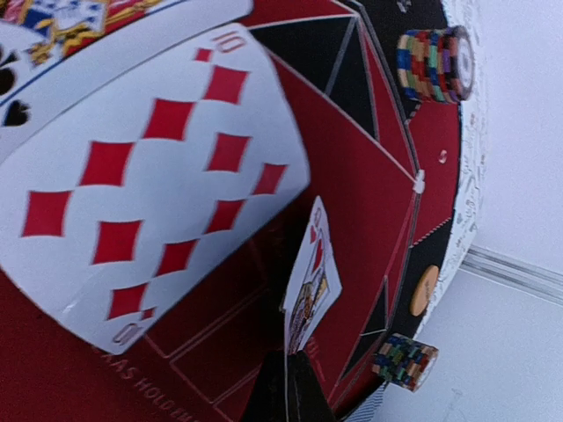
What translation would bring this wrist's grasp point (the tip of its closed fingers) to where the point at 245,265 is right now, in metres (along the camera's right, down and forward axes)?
(-0.014, -0.034, 0.004)

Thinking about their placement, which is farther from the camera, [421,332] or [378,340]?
[421,332]

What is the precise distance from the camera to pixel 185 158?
2.76 inches

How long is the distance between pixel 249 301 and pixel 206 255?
29 millimetres

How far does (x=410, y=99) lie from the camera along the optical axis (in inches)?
5.70

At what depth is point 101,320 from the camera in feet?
0.21

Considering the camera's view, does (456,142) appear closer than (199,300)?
No

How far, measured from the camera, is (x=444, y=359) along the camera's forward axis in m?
0.31

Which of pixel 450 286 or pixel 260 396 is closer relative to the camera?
pixel 260 396

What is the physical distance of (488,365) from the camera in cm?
28.0

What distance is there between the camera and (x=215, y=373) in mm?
100

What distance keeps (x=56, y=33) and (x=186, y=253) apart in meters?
0.06

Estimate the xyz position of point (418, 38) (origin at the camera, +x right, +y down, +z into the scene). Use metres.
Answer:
(0.067, -0.084, 0.121)

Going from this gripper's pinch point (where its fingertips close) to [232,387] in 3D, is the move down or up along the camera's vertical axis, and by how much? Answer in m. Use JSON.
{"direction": "down", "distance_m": 0.021}

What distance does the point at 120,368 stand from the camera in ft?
0.24

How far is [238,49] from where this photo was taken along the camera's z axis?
7.3cm

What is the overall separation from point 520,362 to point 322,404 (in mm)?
383

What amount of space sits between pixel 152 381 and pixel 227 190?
68 millimetres

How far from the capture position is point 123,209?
0.06 m

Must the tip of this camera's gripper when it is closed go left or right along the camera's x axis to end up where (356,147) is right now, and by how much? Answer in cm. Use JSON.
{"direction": "right", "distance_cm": 3.0}

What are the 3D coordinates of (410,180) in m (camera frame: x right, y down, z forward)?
(0.075, -0.017, 0.165)

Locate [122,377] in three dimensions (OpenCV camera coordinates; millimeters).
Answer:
(-50, 52, 74)

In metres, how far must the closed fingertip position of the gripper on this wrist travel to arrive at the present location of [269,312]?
0.02

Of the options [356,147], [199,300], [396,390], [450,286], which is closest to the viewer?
[199,300]

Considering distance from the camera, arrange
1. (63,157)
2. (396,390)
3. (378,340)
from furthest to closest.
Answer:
(396,390)
(378,340)
(63,157)

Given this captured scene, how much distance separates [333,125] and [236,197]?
5.0 cm

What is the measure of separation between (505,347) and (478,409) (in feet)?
0.31
